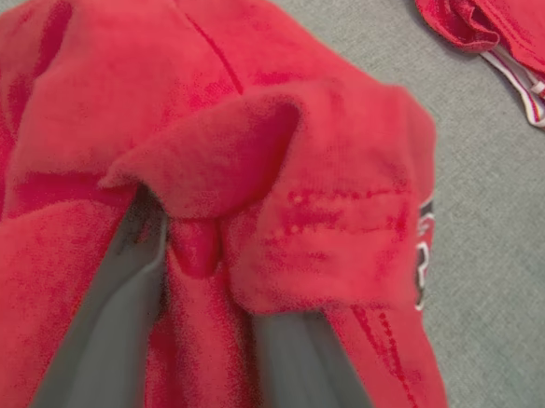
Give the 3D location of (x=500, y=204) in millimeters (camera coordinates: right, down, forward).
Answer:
(113, -1, 244)

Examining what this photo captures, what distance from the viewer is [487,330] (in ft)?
0.70

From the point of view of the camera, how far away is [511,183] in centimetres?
25.3

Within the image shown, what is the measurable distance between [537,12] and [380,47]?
10.3 centimetres

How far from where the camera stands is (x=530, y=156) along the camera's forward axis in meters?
0.27

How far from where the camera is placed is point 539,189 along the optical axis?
0.850 feet

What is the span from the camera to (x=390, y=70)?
0.850 feet

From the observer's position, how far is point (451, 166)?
24.3 centimetres

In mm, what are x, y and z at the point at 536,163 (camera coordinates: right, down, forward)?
(143, -23, 267)

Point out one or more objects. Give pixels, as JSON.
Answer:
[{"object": "red garment", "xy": [138, 113]}]

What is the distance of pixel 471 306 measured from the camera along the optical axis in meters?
0.21

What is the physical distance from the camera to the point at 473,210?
23.7cm
